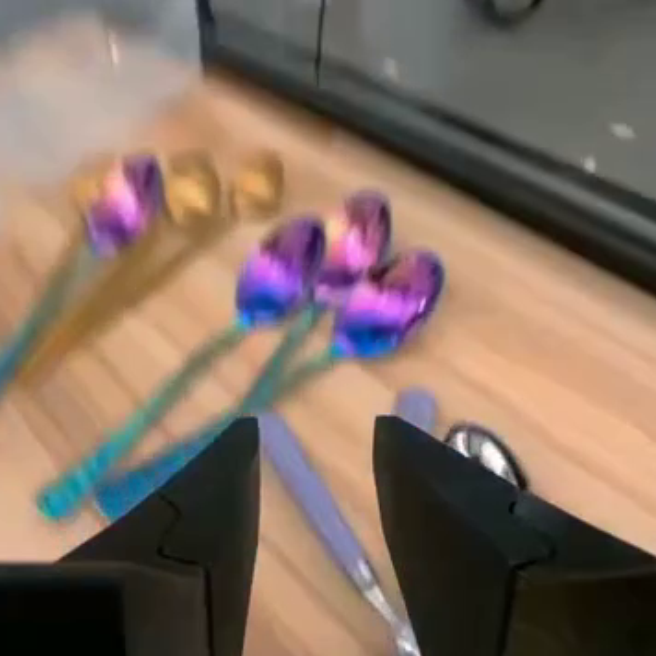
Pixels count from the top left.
Is the fingertip distance to the pale spoon handle at 312,496 shorter than 10 in? Yes or no?
=> Yes
